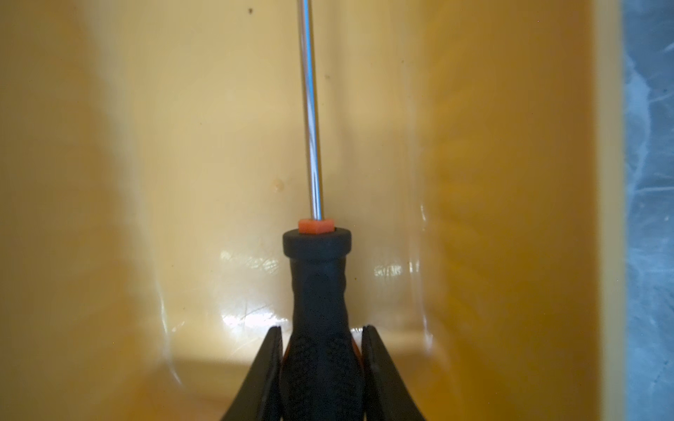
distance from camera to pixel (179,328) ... 0.12m
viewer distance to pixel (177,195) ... 0.11m
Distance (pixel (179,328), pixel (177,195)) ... 0.06m
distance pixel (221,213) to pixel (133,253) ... 0.04m
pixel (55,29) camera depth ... 0.09m
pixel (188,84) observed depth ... 0.11m
